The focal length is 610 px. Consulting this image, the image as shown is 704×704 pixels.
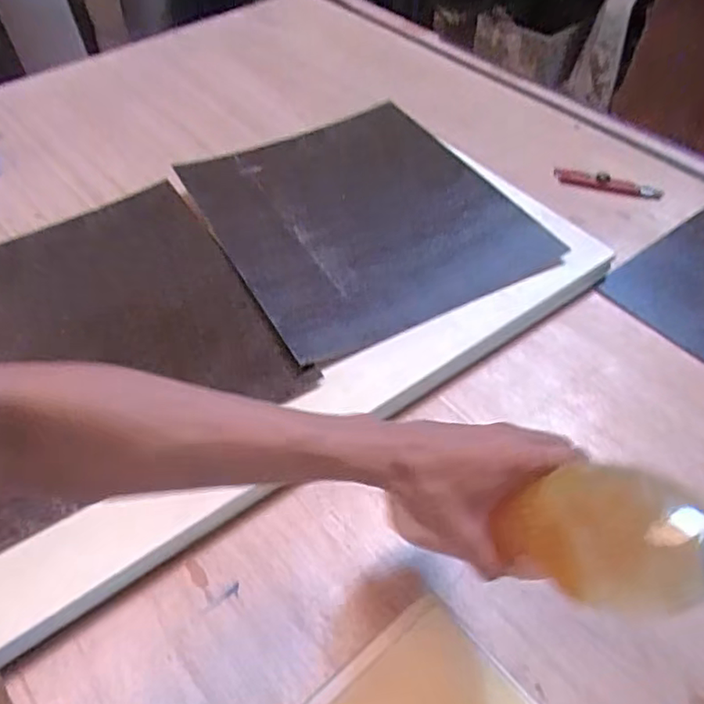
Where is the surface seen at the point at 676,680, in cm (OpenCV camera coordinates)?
(28.0, 28.4, 53.0)

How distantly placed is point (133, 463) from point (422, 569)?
0.353 meters

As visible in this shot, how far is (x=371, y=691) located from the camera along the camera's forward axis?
490 millimetres

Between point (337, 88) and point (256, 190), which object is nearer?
point (256, 190)

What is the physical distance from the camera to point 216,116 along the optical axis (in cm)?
123.6

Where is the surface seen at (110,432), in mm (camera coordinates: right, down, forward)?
(-135, 45, 343)

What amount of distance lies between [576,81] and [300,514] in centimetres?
197.0

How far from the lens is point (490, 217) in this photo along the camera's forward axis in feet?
2.860

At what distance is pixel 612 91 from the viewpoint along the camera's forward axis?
2.036 metres

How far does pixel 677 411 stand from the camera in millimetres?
722

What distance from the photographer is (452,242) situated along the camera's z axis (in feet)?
2.772

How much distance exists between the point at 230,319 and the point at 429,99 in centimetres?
67.8

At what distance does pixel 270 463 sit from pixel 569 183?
31.87 inches

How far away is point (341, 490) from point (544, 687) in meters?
0.264

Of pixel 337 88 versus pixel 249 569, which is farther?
pixel 337 88

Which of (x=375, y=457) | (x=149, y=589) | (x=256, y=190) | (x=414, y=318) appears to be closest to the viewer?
(x=375, y=457)

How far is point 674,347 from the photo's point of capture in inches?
30.85

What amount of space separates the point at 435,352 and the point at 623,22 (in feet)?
5.379

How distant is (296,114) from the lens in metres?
1.288

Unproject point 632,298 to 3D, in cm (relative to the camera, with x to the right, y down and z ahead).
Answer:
(38.2, -7.3, 83.5)

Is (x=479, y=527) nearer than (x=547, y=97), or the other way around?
(x=479, y=527)

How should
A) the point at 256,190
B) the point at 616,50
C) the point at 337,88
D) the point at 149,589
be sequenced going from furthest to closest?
the point at 616,50 → the point at 337,88 → the point at 256,190 → the point at 149,589

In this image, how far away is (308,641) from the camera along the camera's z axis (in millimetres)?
569
